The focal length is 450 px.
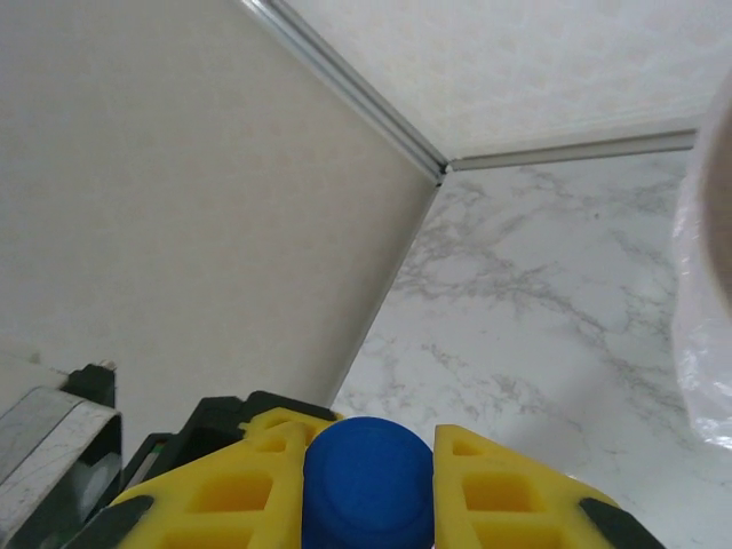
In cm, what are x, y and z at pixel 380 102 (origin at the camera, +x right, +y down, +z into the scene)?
(2.6, -31.8, 81.3)

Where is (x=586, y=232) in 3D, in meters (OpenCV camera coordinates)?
(0.282, -0.058, 0.572)

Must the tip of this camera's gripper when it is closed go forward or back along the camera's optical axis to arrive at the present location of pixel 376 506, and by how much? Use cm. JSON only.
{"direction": "back", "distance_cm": 2.4}

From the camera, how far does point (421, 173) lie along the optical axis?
3.041 ft

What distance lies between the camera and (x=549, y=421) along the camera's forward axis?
49.1 cm

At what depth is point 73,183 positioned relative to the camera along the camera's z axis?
59.0 cm

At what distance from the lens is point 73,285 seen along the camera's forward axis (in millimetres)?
603

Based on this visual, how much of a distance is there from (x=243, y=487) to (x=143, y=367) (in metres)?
0.684

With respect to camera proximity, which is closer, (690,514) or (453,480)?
(453,480)

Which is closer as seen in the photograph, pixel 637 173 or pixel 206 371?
pixel 637 173

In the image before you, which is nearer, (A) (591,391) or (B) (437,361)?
(A) (591,391)

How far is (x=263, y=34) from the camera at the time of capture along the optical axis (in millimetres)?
711

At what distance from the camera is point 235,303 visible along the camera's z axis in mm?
738

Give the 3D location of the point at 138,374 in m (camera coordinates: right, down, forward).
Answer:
(-0.337, 0.143, 0.665)

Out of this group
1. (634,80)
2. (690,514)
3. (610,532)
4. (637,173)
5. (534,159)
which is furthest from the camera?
(534,159)

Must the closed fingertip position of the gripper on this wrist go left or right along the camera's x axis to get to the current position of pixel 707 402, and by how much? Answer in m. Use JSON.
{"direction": "right", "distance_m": 0.123}

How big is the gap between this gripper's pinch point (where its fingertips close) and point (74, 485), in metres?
0.077

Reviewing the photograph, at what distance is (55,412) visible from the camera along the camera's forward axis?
11.0 centimetres

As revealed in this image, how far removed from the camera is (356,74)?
2.541 feet

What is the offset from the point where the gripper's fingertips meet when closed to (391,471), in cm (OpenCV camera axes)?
(0.4, -0.4, -1.9)

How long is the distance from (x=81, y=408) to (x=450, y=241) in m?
0.688

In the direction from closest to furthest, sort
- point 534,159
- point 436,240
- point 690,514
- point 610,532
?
point 610,532
point 690,514
point 534,159
point 436,240

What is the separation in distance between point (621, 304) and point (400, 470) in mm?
503

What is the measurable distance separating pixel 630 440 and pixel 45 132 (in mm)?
757

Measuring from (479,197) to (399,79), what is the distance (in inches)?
9.19

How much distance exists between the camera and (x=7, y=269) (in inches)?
22.00

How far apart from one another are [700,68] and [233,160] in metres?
0.608
